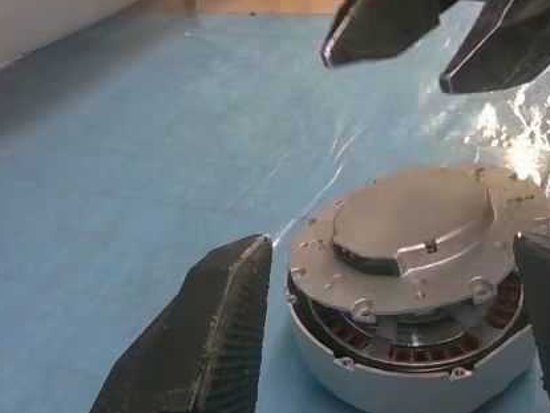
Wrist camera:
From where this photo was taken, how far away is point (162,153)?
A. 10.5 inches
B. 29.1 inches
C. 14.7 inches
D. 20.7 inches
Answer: C
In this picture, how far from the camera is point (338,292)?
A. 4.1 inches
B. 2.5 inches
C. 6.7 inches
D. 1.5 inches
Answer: C
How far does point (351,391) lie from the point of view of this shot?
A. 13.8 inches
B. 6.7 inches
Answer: B
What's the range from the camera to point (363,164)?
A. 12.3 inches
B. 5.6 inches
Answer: A
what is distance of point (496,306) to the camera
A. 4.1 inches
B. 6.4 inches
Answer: B
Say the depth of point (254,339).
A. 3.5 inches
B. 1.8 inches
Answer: A
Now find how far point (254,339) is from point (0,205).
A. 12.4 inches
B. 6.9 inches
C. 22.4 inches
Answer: A
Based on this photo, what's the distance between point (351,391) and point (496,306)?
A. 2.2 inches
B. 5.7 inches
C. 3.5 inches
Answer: A
